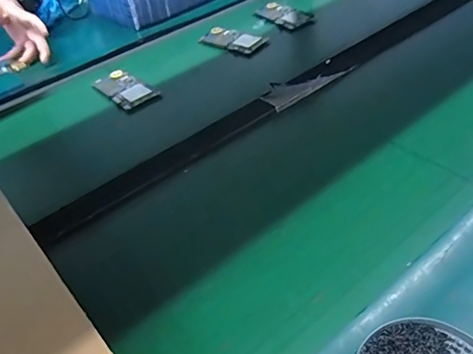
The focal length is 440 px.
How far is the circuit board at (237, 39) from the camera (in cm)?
82.0
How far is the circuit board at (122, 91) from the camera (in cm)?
72.7
